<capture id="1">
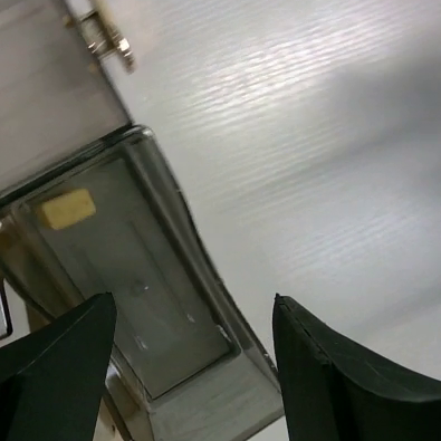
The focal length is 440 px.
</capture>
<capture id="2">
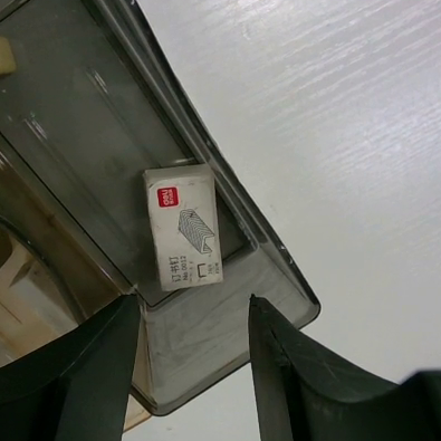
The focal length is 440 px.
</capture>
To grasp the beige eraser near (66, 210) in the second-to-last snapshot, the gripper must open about 0.015 metres.
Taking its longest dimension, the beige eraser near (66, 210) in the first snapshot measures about 0.023 metres.
